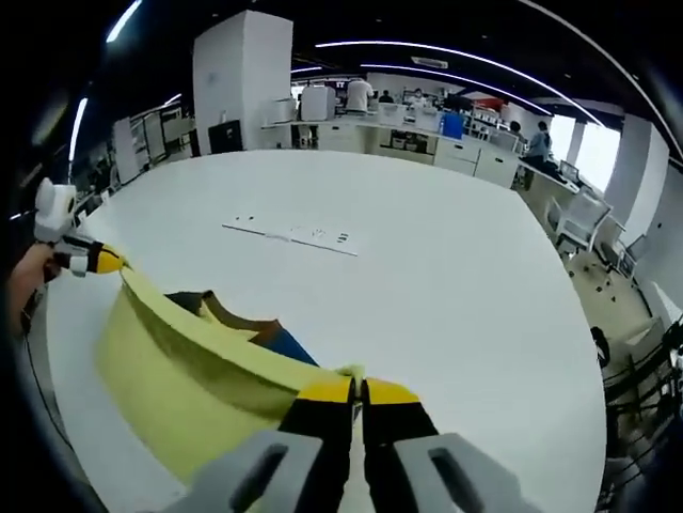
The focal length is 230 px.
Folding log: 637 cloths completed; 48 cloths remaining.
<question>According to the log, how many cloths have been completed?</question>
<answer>The log states that 637 cloths have been completed.</answer>
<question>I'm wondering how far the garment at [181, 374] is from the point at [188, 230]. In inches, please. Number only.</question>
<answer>13.6</answer>
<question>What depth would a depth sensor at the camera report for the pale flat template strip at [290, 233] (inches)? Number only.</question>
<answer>14.6</answer>
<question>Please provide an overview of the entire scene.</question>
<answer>A gripper with yellow-and-black fingers holds one end of a yellow cloth above a large white table, while a similar device at the left holds the other end. A pale strip lies on the table, and part of a dark, brown and blue item is visible behind the cloth. In the background, several people are present in a room with counters, chairs and linear ceiling lights.</answer>
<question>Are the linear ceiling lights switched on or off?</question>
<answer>Switched on</answer>
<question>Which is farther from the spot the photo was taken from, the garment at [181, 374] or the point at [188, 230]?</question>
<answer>point at [188, 230]</answer>
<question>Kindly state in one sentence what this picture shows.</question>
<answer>The picture shows a yellow cloth being held between two gripping devices over a white table in a large indoor workspace.</answer>
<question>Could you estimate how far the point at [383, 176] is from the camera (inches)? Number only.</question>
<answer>23.6</answer>
